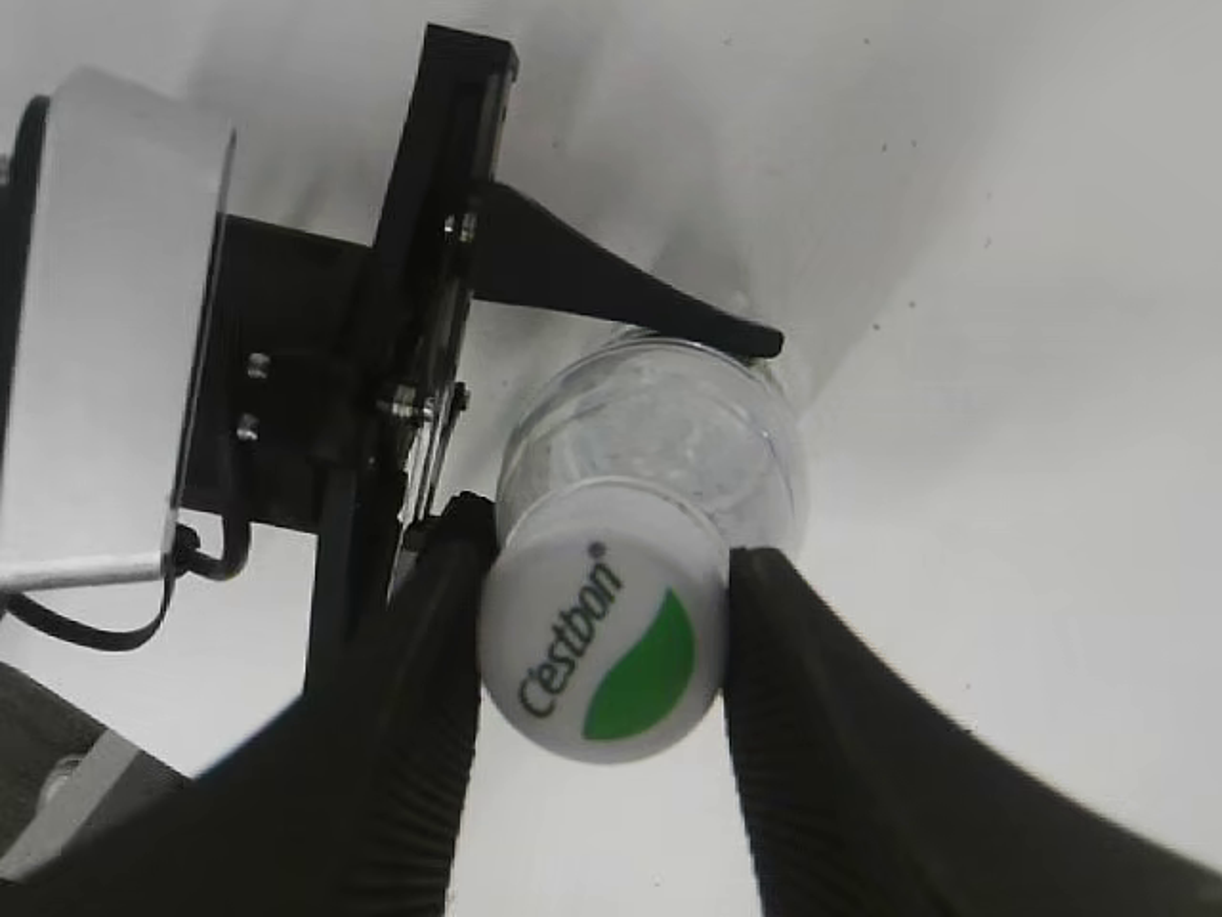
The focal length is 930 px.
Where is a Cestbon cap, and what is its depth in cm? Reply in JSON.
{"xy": [600, 644], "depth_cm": 11.0}
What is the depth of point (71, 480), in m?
0.131
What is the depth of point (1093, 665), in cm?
27.7
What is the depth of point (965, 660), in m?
0.283
